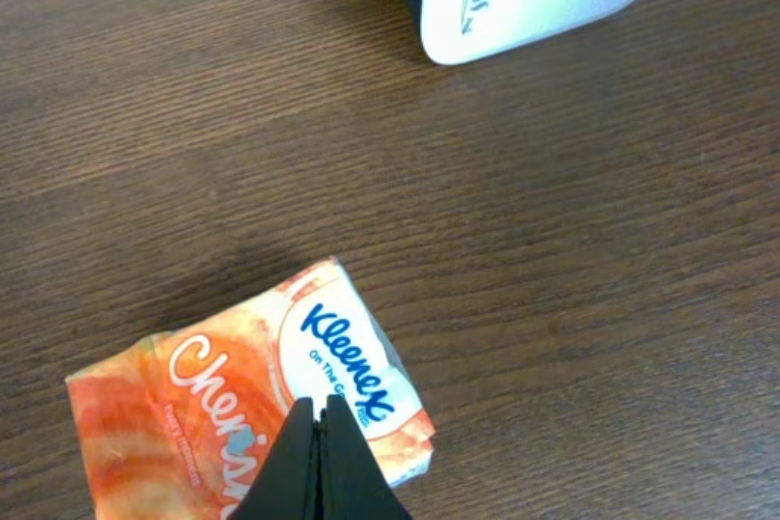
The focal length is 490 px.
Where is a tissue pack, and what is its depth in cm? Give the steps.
Position in the image: (236, 399)
Endpoints: (90, 491), (397, 356)
Span in pixels = √((397 - 90)² + (491 - 356)²) = 335 px
True span ≈ 7.5 cm
Depth = focal length × true span / span in pixels = 490 × 7.5 / 335 = 11.0 cm
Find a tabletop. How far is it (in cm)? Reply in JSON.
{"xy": [67, 156], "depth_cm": 16.7}
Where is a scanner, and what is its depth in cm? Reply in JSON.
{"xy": [528, 6], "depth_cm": 15.5}
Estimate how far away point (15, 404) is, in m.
0.140
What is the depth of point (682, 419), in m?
0.130
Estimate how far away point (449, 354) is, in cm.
13.9
